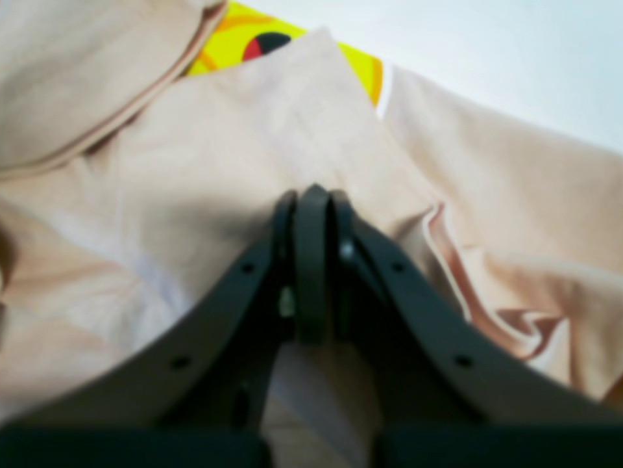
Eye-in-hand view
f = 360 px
measured depth of point 474,82 (m):
0.11
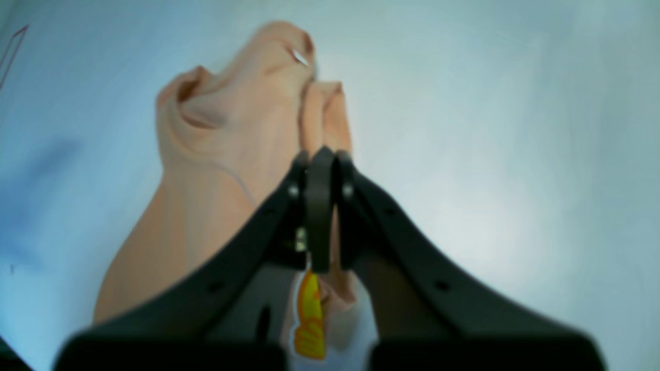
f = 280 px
measured depth of point 533,229 (m):
0.17
